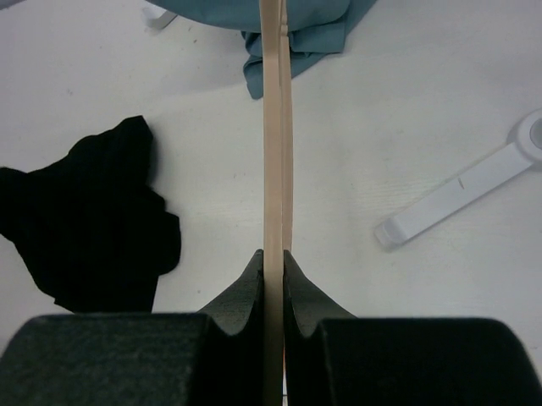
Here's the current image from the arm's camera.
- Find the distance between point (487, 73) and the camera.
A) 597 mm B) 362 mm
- B
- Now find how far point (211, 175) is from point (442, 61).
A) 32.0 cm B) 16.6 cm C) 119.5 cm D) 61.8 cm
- A
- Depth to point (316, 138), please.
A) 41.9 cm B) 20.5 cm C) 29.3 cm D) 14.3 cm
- A
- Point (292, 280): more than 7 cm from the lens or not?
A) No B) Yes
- B
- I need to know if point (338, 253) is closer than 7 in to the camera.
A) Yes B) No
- B
